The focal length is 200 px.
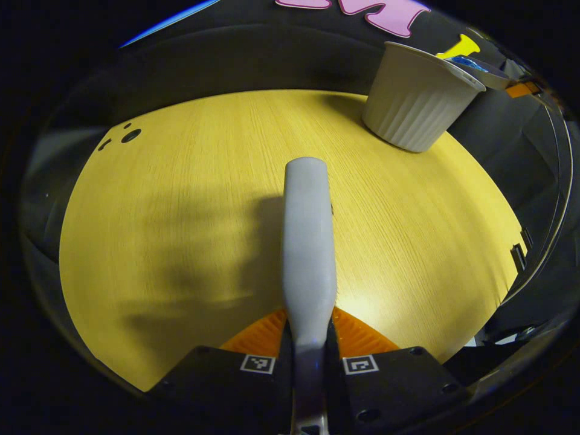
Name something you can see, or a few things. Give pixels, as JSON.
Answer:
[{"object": "broom", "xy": [307, 241]}]

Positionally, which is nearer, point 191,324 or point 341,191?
point 191,324

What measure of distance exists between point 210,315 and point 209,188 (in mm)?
152

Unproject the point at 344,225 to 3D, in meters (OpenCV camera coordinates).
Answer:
(0.059, 0.010, 0.201)

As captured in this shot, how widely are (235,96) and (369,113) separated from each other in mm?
273

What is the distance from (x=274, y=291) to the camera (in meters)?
0.163

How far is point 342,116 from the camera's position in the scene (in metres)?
0.319

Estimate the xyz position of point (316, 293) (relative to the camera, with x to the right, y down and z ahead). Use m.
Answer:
(0.012, 0.043, 0.088)

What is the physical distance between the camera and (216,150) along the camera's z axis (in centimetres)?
23.5

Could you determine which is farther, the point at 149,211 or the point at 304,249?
the point at 149,211

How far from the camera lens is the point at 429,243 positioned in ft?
0.651

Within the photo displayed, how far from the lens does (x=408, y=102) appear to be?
0.205 m

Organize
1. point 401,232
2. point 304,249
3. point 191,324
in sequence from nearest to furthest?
point 304,249 < point 191,324 < point 401,232

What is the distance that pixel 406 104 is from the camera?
0.692 feet

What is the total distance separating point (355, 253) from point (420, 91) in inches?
11.08

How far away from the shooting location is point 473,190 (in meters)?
0.272

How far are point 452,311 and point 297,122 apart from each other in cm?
39.8

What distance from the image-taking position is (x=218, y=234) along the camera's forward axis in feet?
0.604
